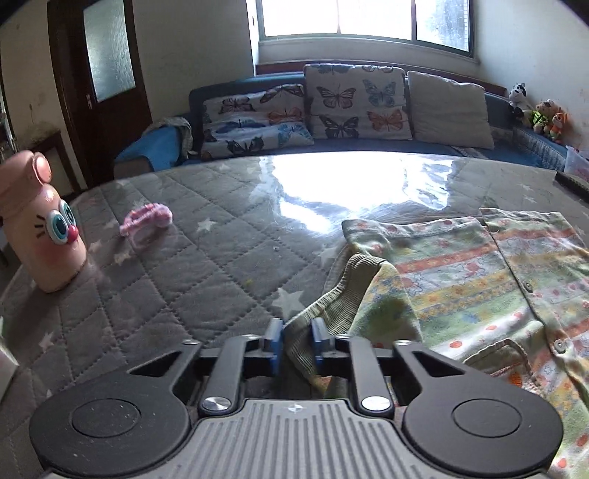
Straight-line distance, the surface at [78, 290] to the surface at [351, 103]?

Around 62.0 in

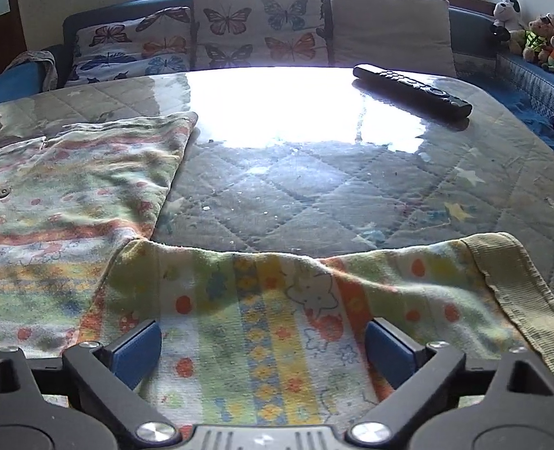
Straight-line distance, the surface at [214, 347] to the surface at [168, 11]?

Around 69.8 in

